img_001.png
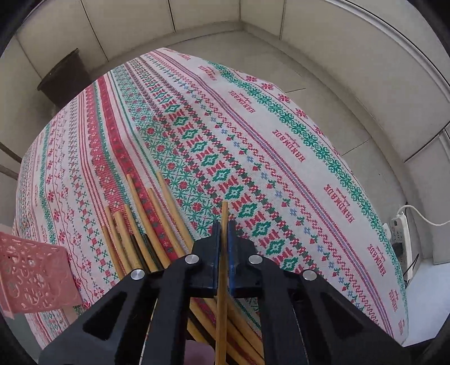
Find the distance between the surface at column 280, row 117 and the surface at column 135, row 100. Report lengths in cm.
17.2 cm.
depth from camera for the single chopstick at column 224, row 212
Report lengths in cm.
12.6 cm.
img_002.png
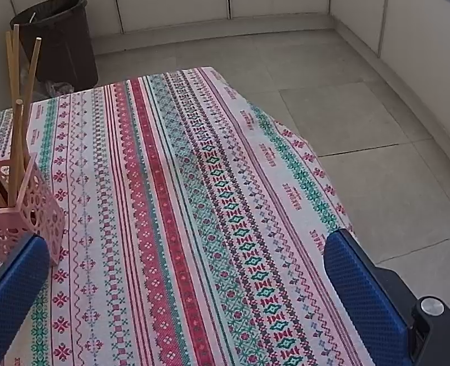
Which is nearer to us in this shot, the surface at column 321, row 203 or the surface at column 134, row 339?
The surface at column 134, row 339.
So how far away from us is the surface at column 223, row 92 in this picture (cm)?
52.1 cm.
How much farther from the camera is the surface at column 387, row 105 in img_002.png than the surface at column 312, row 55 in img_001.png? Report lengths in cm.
42.9 cm.
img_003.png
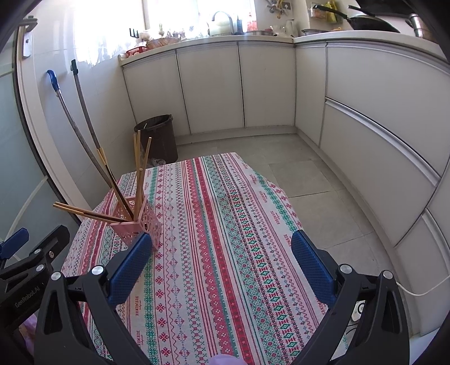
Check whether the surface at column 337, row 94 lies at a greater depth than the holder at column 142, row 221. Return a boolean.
True
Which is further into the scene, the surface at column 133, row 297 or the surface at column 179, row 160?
The surface at column 179, row 160.
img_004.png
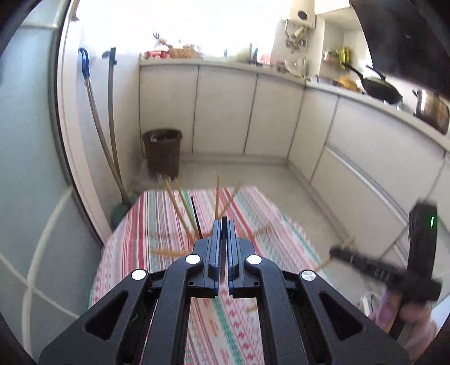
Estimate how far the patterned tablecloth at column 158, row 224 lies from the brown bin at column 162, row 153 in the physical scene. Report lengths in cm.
59.1 cm.
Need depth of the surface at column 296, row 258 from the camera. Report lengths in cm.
43.5 cm.
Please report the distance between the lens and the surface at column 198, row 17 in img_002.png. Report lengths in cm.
114.9 cm.
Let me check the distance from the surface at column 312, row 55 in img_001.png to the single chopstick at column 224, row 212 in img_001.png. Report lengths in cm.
74.4 cm.
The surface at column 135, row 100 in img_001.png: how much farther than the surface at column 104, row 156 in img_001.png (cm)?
2.8 cm.
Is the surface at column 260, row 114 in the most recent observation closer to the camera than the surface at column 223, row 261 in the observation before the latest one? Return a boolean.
False
